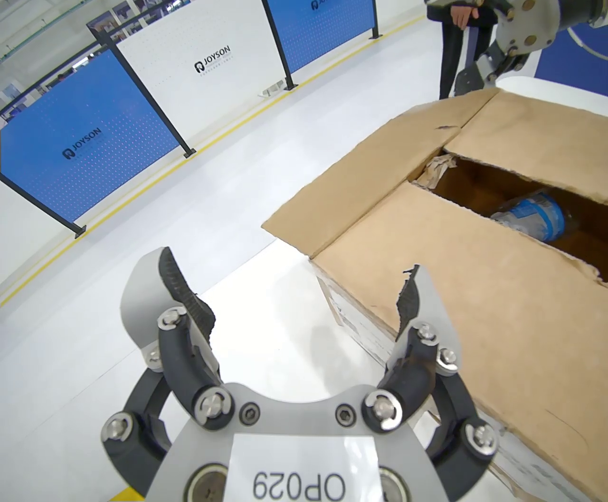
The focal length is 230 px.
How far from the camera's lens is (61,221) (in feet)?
6.875

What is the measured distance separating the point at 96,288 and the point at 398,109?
2.684 m

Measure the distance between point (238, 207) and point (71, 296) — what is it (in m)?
1.460

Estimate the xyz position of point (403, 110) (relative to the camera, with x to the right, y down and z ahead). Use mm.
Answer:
(857, -1136, 1723)

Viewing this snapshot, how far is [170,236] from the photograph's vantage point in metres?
1.696

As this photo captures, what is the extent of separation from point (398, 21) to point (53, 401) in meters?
5.311

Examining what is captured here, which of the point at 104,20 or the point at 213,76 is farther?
the point at 104,20

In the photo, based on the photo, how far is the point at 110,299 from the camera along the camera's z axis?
1495 millimetres

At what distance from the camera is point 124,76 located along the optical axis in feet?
5.937

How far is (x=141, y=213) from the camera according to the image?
2.043m

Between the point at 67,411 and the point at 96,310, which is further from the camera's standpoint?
the point at 96,310

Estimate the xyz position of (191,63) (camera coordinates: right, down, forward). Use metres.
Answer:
(-0.960, -1.785, 2.015)

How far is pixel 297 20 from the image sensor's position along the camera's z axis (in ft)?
7.546

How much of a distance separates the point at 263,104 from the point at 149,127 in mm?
1248

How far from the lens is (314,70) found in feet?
8.791

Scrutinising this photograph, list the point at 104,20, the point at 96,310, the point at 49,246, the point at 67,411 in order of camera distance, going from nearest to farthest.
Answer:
the point at 67,411 → the point at 96,310 → the point at 49,246 → the point at 104,20

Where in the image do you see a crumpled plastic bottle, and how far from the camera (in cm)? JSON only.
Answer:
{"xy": [536, 219], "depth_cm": 23.1}

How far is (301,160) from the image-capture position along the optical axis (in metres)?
1.739
